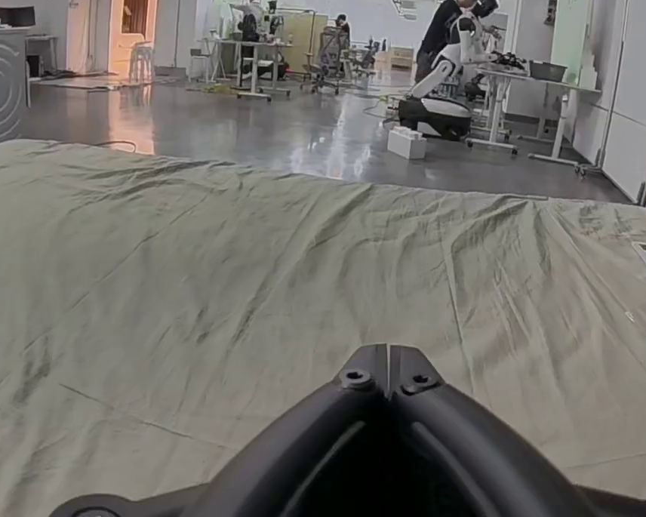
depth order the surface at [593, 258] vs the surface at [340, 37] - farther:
surface at [340, 37]
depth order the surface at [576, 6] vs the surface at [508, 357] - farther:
surface at [576, 6]
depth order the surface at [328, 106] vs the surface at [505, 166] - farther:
surface at [328, 106]
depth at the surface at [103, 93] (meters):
5.3
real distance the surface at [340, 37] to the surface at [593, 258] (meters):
6.5
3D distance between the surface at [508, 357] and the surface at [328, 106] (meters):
5.1
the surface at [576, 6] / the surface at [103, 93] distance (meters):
5.9
